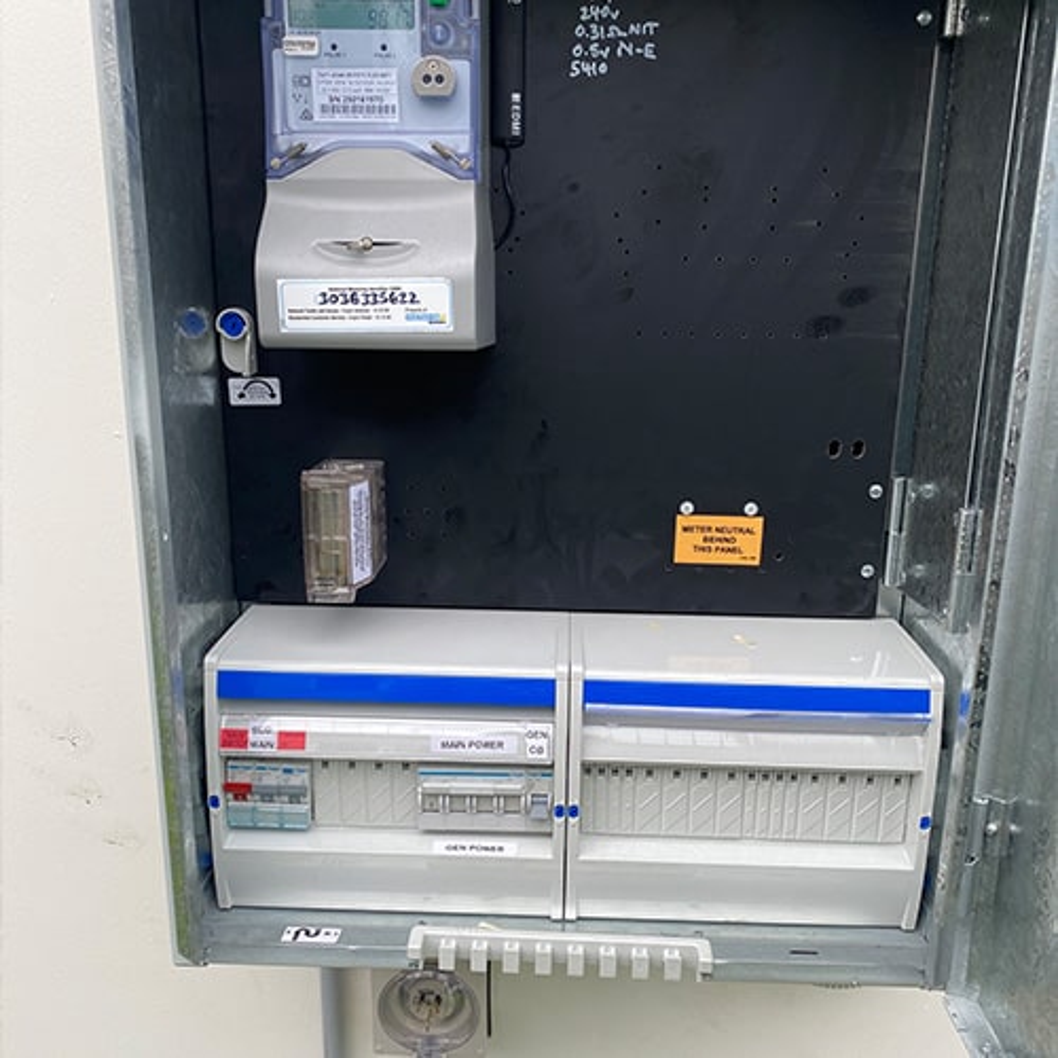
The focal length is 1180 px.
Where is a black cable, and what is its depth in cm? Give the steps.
Position in the image: (511, 199)
Endpoints: (498, 248), (508, 147)
Size in pixels = sqrt((508 - 498)^2 + (248 - 147)^2) = 101 px
Actual size: about 7.5 cm
Distance from the camera = focal length * actual size / size in pixels = 1180 * 7.5 / 101 = 87.6 cm
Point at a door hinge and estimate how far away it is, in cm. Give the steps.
Position in the image: (963, 568)
Endpoints: (957, 631), (970, 508)
Size in pixels = sqrt((970 - 957)^2 + (631 - 508)^2) = 124 px
Actual size: about 8.3 cm
Distance from the camera = focal length * actual size / size in pixels = 1180 * 8.3 / 124 = 79.0 cm
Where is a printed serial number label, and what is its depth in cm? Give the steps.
Position in the image: (367, 305)
Endpoints: (280, 303), (451, 305)
Size in pixels = sqrt((451 - 280)^2 + (305 - 303)^2) = 171 px
Actual size: about 11.4 cm
Distance from the camera = focal length * actual size / size in pixels = 1180 * 11.4 / 171 = 78.7 cm
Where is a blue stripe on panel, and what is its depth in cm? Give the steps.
Position in the image: (386, 686)
Endpoints: (216, 682), (551, 695)
Size in pixels = sqrt((551 - 216)^2 + (695 - 682)^2) = 335 px
Actual size: about 23.2 cm
Distance from the camera = focal length * actual size / size in pixels = 1180 * 23.2 / 335 = 81.7 cm
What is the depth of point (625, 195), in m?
0.860
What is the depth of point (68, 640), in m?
0.987
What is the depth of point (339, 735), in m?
0.820
